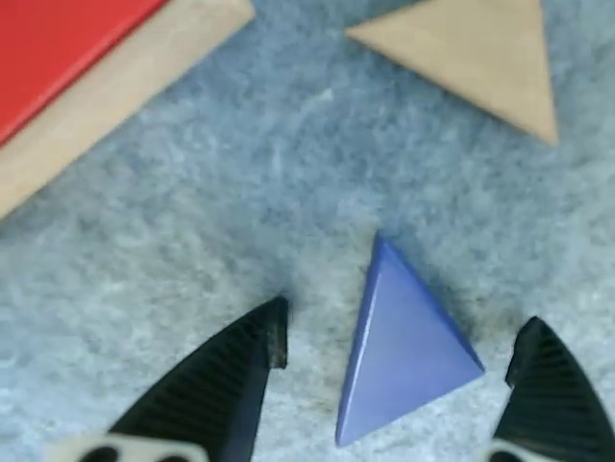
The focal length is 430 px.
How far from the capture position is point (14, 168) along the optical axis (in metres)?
0.094

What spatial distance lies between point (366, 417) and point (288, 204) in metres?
0.064

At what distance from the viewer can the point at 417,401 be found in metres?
0.119

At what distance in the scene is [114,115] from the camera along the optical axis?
9.0 cm

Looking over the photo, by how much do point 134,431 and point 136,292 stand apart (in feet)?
0.149

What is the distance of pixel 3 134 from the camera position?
0.089 metres

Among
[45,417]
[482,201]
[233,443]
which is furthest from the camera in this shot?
[45,417]

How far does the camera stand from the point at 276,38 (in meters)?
0.091

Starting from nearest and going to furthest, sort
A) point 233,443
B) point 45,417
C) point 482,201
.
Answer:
point 233,443 → point 482,201 → point 45,417

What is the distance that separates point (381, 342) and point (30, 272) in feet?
0.308

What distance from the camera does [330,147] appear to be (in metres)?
0.100

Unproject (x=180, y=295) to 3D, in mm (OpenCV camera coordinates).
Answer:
(-37, 17, 116)

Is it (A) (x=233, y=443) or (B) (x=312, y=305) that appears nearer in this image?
(A) (x=233, y=443)

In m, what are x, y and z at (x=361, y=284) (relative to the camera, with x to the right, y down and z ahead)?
(0.011, 0.014, 0.115)

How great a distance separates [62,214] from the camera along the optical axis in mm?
108

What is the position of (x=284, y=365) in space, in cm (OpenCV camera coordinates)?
(-0.9, 3.4, 11.2)

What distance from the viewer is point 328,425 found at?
135 mm

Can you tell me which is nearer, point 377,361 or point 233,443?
point 233,443

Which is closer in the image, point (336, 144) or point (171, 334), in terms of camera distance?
point (336, 144)

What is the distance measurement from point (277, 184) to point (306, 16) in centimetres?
3.6

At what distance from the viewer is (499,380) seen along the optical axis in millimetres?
128

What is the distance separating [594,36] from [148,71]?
3.63 inches
